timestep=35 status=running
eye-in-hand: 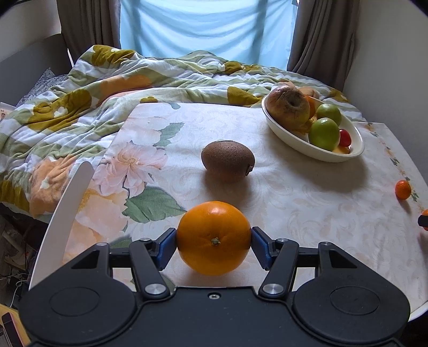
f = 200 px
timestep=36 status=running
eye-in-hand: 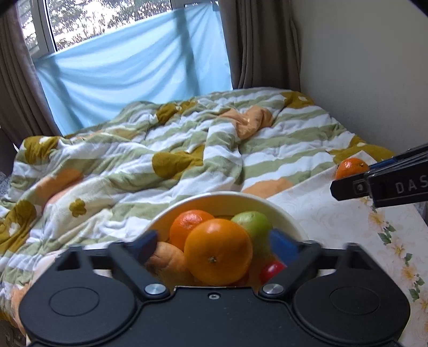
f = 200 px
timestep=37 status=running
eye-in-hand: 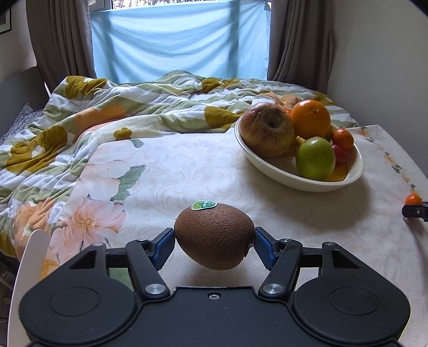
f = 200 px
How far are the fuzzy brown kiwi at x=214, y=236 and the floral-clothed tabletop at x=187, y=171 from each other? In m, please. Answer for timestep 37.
0.145 m
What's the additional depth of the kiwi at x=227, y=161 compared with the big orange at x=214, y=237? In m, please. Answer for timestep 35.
0.087 m
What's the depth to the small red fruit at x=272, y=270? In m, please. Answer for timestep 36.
0.172 m
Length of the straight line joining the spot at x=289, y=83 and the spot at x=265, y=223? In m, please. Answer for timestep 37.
1.385 m
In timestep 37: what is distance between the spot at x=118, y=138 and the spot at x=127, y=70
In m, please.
0.969 m
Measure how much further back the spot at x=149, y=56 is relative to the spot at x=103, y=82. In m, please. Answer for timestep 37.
0.408 m
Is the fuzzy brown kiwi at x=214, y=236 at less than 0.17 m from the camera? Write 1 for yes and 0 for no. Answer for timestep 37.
1
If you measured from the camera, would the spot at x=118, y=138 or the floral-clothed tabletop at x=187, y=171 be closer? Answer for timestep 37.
the floral-clothed tabletop at x=187, y=171
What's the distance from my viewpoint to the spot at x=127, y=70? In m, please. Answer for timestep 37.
1.190 m
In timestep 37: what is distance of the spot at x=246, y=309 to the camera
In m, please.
0.053 m
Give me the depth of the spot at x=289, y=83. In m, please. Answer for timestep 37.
1.231 m
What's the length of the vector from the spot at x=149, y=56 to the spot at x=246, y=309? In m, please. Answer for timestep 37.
1.543 m
